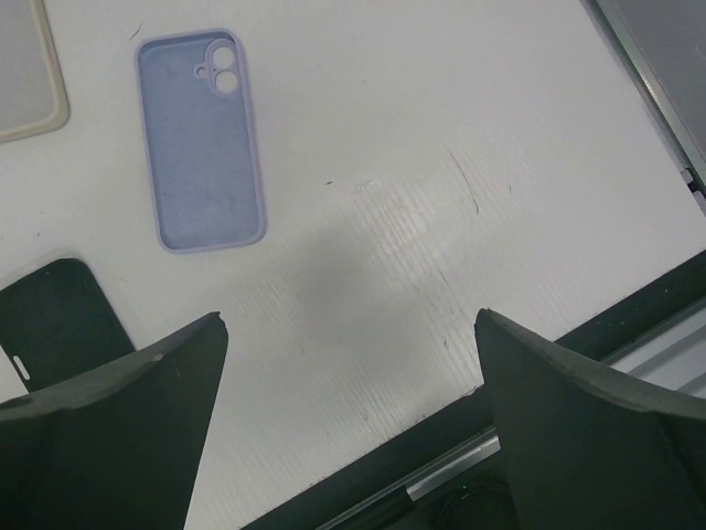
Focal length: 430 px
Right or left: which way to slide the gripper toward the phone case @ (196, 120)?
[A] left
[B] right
A
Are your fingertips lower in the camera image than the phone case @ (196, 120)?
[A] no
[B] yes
B
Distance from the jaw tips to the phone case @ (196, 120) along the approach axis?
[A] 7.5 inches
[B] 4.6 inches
A
